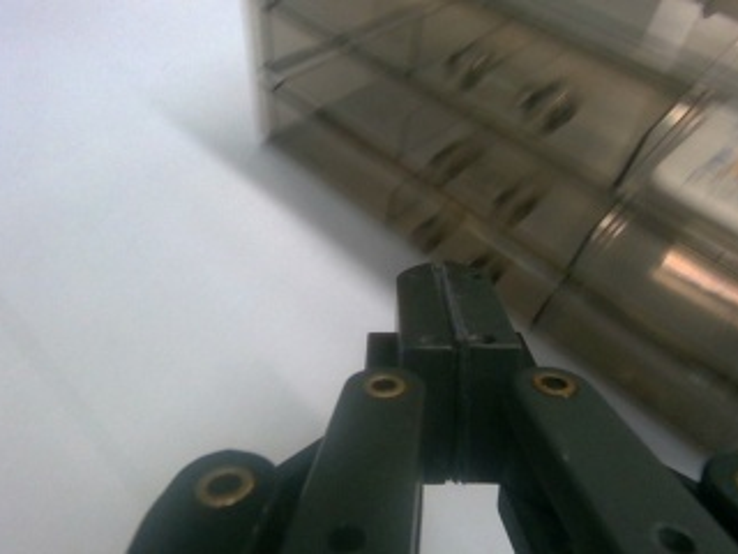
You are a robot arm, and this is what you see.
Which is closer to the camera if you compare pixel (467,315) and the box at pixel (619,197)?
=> pixel (467,315)
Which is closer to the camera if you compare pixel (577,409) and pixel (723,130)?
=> pixel (577,409)
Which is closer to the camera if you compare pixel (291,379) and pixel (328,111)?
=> pixel (291,379)
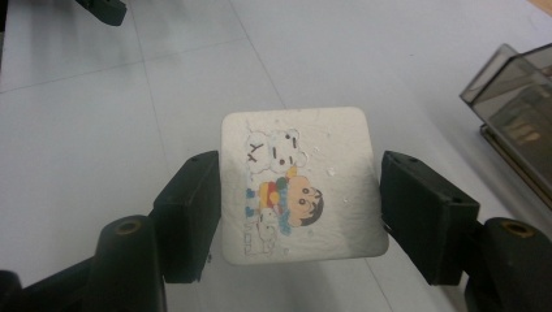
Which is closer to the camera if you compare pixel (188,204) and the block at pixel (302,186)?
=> pixel (188,204)
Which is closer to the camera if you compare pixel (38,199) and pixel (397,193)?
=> pixel (397,193)
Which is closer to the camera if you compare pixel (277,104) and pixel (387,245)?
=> pixel (387,245)
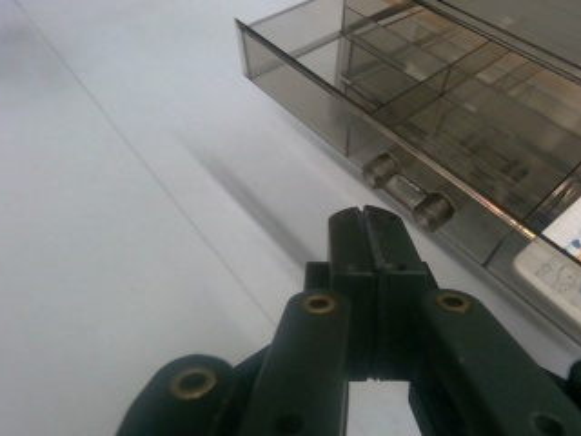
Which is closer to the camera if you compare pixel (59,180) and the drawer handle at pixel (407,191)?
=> drawer handle at pixel (407,191)
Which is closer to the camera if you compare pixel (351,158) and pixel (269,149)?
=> pixel (351,158)
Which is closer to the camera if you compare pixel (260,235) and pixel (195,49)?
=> pixel (260,235)
